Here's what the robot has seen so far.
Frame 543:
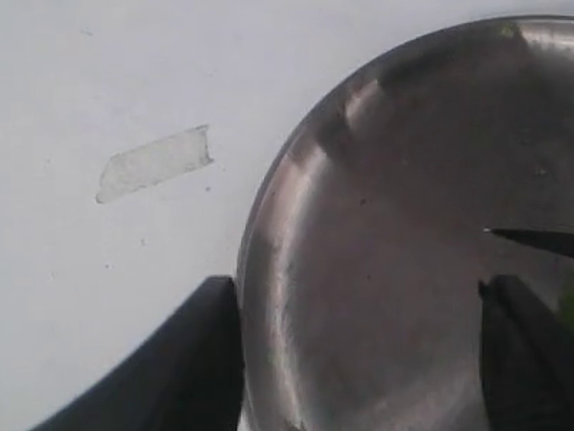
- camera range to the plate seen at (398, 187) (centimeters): 29.2
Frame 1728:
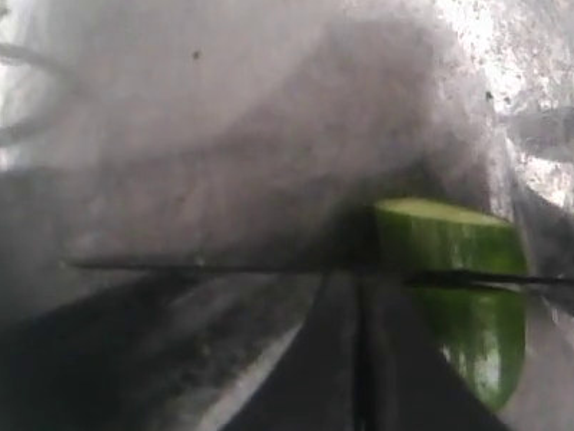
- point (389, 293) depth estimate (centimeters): 10.8
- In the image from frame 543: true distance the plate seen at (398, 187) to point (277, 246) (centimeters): 5.6
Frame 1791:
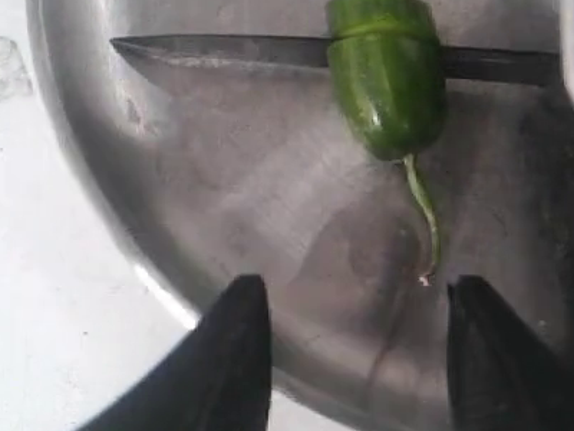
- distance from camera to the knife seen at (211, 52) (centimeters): 19.0
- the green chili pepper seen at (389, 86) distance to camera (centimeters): 15.2
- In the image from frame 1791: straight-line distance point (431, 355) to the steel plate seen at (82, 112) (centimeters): 10.5
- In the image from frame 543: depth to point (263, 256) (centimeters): 27.6
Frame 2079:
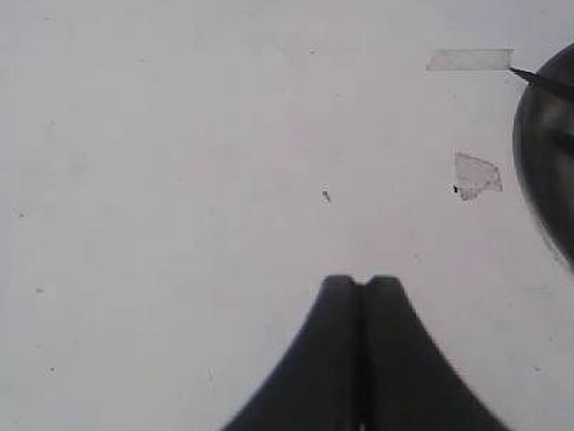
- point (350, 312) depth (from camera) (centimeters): 10.2
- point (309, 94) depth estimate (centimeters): 36.6
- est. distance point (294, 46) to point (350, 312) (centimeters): 31.6
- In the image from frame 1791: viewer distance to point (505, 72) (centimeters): 18.0
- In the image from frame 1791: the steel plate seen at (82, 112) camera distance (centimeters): 18.4
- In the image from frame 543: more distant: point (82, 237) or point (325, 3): point (325, 3)
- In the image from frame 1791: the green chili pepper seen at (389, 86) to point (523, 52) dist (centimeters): 5.6
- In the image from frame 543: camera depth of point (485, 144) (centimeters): 29.8
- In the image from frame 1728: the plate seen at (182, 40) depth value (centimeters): 11.5
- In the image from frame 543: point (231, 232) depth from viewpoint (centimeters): 28.9
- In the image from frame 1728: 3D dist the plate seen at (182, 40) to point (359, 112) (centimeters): 3.8
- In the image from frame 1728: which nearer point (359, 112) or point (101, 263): point (101, 263)
